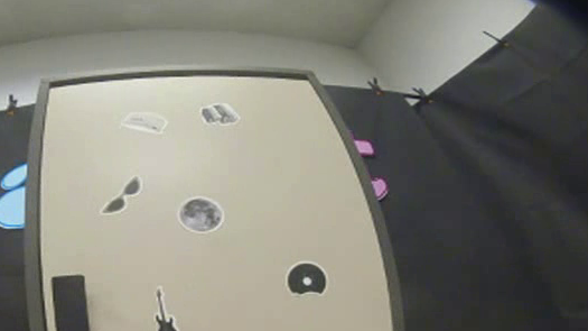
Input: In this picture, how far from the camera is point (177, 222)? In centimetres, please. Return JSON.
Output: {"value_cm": 36.1}
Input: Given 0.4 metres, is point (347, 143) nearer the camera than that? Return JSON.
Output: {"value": false}
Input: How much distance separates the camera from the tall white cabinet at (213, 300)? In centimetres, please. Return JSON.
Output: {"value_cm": 32.9}
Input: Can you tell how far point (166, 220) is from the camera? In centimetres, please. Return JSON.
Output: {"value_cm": 35.8}
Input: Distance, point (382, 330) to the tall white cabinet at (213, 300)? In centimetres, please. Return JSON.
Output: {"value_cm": 20.0}
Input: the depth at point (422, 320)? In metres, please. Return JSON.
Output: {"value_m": 0.896}
